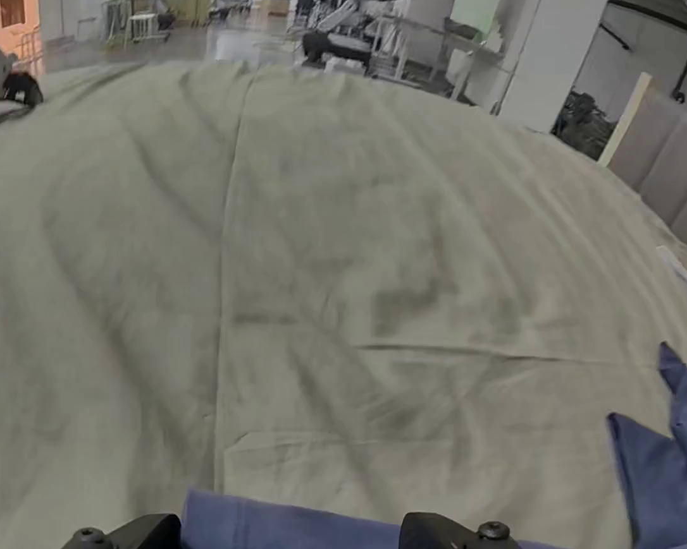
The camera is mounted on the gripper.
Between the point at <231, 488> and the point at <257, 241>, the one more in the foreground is the point at <231, 488>.
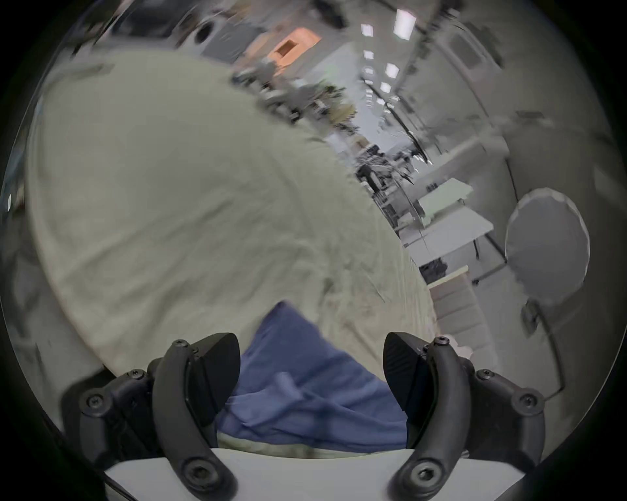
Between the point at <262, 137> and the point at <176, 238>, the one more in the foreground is the point at <176, 238>.
